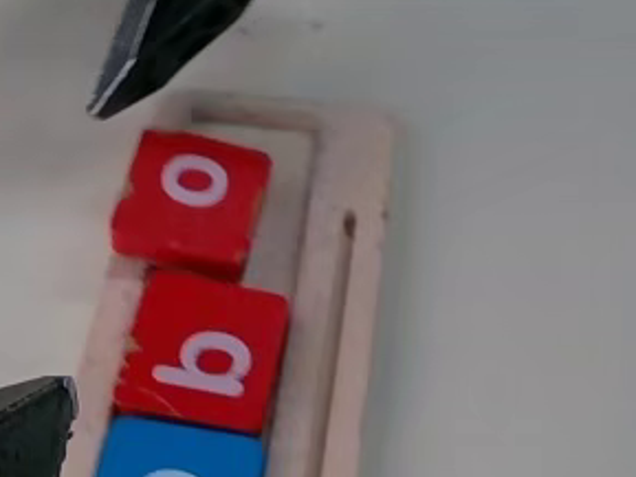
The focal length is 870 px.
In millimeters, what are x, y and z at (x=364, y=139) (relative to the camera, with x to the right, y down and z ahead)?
(11, -23, 214)

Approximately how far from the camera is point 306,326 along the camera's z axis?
18.5 cm

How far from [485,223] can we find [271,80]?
6.6cm

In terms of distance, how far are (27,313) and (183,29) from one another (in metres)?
0.072

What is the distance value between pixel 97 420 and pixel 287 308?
4.5 centimetres

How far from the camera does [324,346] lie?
182 mm

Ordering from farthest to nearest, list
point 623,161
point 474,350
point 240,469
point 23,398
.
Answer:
point 623,161
point 474,350
point 240,469
point 23,398

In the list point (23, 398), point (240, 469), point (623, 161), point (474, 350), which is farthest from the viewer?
point (623, 161)

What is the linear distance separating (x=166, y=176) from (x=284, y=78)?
0.162 feet

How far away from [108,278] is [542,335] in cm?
9.6

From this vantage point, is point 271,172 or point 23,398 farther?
point 271,172

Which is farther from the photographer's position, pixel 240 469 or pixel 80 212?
pixel 80 212

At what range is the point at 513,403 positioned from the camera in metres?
0.181

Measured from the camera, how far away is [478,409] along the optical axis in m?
0.180

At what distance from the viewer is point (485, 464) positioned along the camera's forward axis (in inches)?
6.82

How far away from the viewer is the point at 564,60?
234 millimetres

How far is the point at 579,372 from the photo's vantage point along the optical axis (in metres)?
0.185

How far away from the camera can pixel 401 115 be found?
0.223m

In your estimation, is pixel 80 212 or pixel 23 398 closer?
pixel 23 398

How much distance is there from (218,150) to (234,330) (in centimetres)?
4.5

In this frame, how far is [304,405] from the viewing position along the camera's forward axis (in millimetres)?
174

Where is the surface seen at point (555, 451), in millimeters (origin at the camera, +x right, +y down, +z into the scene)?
(48, 44, 175)

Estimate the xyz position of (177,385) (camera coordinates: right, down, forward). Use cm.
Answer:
(-2.8, 2.9, 17.0)
